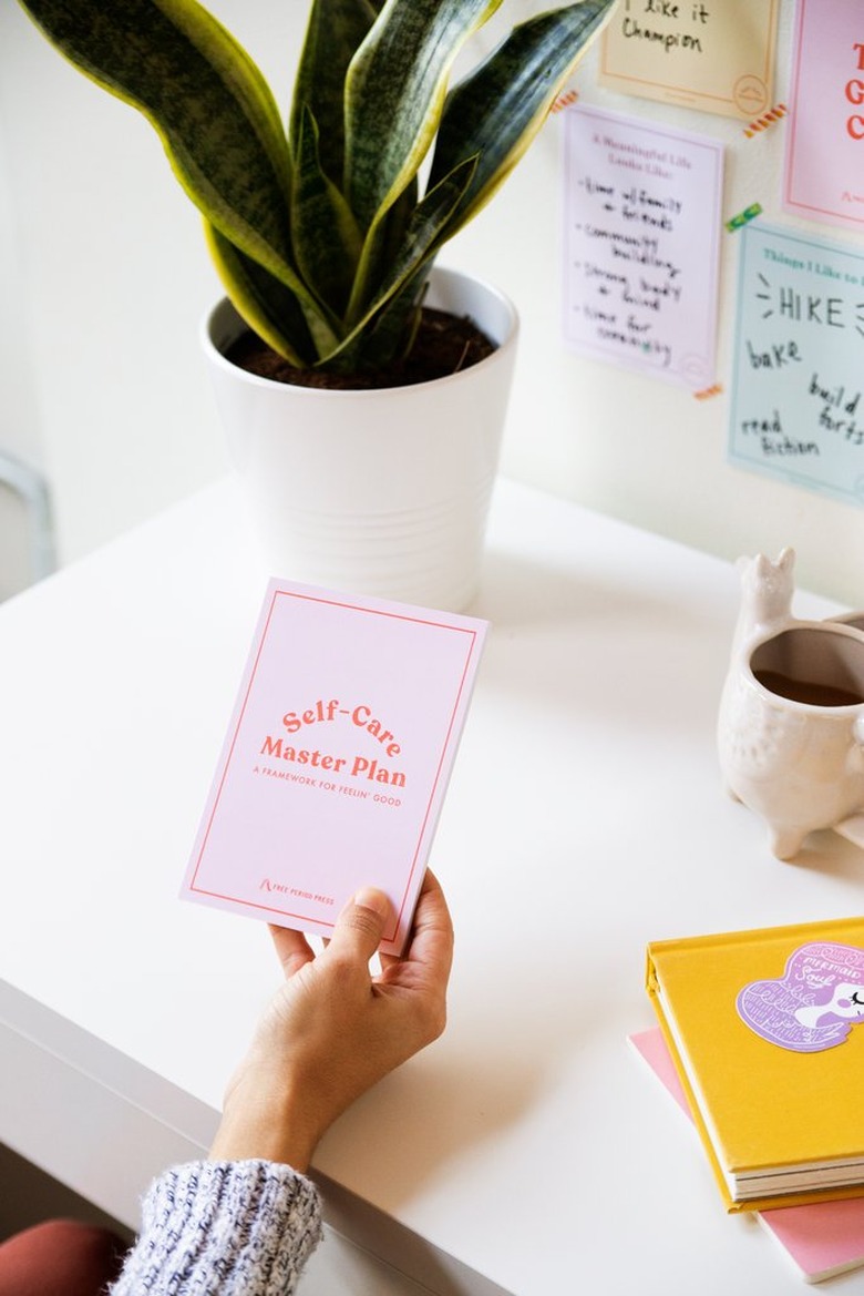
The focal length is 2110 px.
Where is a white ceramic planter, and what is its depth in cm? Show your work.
Location: (373, 465)
Edge pixels: (246, 492), (500, 436)
Apparent size = √((500 − 246)² + (492 − 436)²) = 260 px
Real size ≈ 14.1 cm
Distance from the camera = focal length × real size / apparent size = 2110 × 14.1 / 260 = 114.4 cm
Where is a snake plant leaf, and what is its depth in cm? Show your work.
Location: (322, 225)
Edge pixels: (305, 112), (338, 314)
Apparent size = √((338 − 305)² + (314 − 112)²) = 205 px
Real size ≈ 11.0 cm
Distance from the camera = focal length × real size / apparent size = 2110 × 11.0 / 205 = 113.2 cm
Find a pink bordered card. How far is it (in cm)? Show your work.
Location: (335, 757)
Edge pixels: (269, 920), (397, 604)
Apparent size = √((397 − 269)² + (920 − 604)²) = 341 px
Real size ≈ 16.1 cm
Distance from the camera = focal length × real size / apparent size = 2110 × 16.1 / 341 = 99.6 cm
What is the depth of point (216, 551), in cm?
128.0
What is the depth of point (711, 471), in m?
1.246
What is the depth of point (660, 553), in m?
1.267
